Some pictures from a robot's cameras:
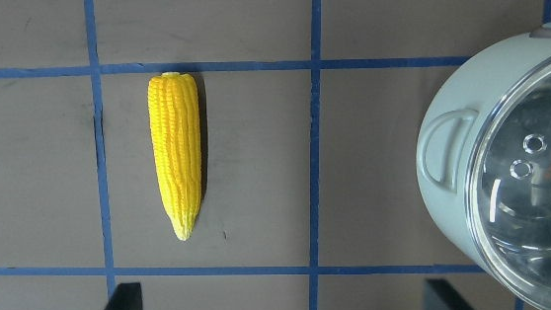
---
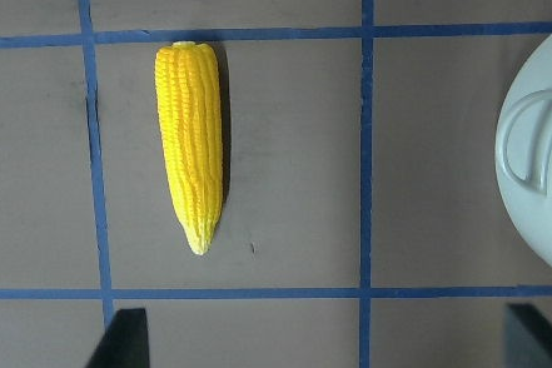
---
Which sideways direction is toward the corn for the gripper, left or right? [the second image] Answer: Left.
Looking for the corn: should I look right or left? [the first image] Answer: Left.
